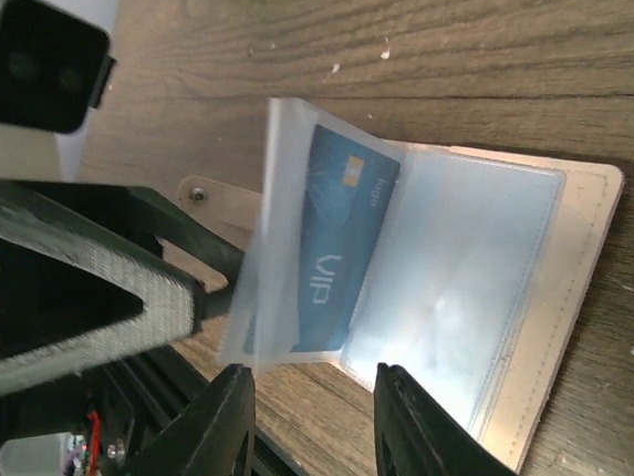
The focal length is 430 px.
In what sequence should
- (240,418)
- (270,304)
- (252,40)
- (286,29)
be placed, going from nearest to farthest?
1. (240,418)
2. (270,304)
3. (286,29)
4. (252,40)

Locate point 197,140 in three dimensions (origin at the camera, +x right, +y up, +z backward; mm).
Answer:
(-92, 75, -328)

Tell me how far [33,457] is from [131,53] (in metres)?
0.482

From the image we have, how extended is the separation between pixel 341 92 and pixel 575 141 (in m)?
0.118

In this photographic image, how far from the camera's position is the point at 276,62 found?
0.887 feet

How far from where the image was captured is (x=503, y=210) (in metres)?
0.145

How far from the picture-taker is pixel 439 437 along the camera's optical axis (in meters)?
0.063

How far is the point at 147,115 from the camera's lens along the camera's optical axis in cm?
41.1

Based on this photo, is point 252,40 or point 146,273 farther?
point 252,40

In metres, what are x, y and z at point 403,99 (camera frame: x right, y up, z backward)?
(0.039, 0.063, -0.195)

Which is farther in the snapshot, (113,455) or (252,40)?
(113,455)

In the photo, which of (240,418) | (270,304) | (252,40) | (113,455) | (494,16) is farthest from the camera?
(113,455)

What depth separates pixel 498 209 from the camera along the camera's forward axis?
0.146 metres

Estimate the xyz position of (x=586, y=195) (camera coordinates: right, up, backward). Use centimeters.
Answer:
(8.1, 1.3, -13.0)

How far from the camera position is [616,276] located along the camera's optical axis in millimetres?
128

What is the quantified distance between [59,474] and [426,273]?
455mm

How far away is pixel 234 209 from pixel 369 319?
130 millimetres

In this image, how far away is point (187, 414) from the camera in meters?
0.069

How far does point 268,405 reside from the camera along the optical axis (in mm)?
227

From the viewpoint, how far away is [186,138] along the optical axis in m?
0.343

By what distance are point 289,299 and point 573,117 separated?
0.112 metres

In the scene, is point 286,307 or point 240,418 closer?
point 240,418

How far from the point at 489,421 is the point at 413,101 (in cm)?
13.1
